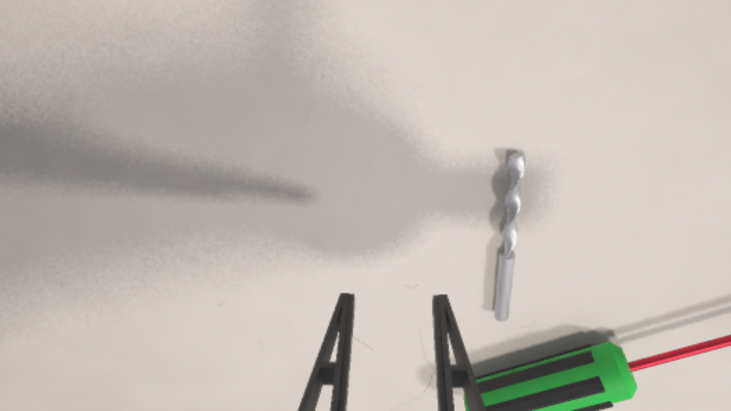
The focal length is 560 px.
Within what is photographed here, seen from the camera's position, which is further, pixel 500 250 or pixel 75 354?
pixel 75 354

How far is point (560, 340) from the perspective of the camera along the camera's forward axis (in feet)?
0.687

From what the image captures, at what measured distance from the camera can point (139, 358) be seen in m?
0.234

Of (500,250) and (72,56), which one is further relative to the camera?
(500,250)

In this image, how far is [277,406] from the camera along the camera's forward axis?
247 millimetres

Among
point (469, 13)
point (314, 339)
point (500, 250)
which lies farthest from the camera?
point (314, 339)

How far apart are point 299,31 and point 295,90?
0.67 inches

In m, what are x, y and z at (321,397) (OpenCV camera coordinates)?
(-0.019, 0.084, 0.241)

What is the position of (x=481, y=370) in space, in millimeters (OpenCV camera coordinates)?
(47, 67, 223)

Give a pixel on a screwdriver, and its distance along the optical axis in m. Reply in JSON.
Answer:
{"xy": [587, 379], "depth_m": 0.195}

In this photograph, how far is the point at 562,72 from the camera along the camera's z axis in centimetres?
14.8

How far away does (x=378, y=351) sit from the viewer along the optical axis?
221 mm

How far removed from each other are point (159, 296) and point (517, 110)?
14.5cm

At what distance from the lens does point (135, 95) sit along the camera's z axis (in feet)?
0.531

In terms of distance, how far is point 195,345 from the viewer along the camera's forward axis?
0.742 feet

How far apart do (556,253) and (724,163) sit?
55 millimetres

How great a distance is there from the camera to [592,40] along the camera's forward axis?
5.61 inches

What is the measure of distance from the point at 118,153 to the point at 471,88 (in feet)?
0.355
